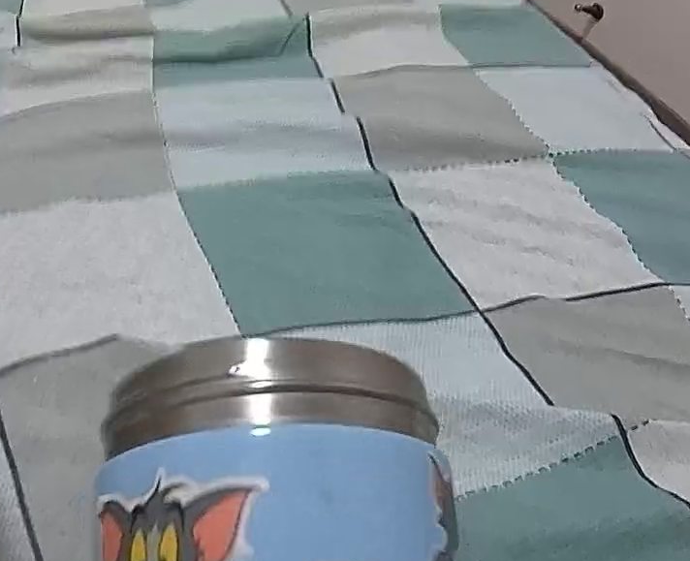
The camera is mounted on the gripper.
Along the camera's viewing axis, the surface at column 60, row 73 is 0.42 meters out.
Of the surface at column 668, row 313 and the surface at column 596, row 2, the more distant from the viewpoint is the surface at column 596, row 2.
Seen from the camera, the surface at column 231, row 314 lies at a depth of 0.29 meters.
The surface at column 540, row 286 and the surface at column 332, row 287 sit about 0.09 meters from each other.
